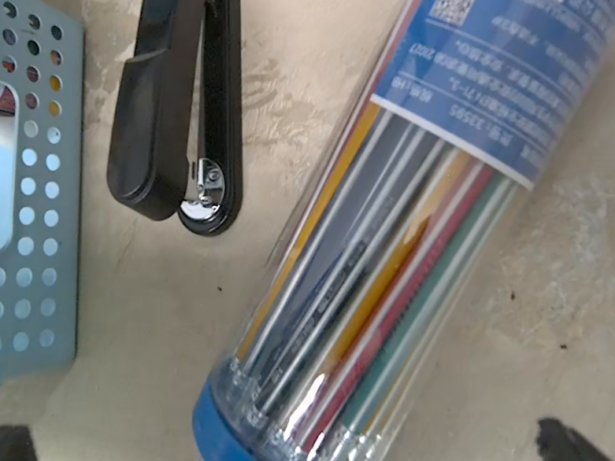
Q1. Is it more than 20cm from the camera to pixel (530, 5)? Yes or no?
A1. no

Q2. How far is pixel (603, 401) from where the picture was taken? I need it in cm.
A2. 19.4cm

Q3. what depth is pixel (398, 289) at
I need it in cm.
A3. 17.2cm

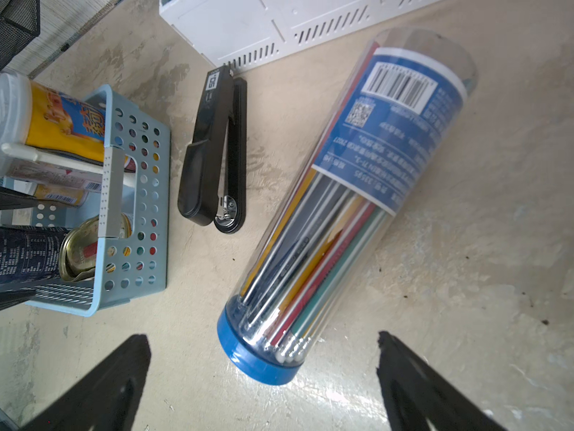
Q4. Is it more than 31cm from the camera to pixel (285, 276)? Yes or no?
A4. no

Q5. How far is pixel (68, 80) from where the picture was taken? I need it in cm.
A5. 45.8cm

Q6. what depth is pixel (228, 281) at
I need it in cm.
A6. 24.2cm

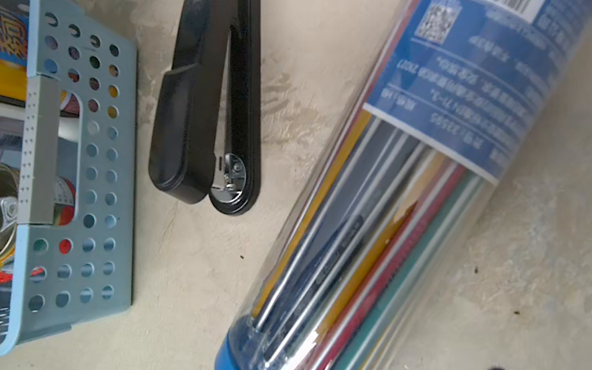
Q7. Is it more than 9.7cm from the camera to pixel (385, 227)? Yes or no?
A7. yes

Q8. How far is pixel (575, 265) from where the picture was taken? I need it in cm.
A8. 16.3cm

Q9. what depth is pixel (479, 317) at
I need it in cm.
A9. 17.9cm

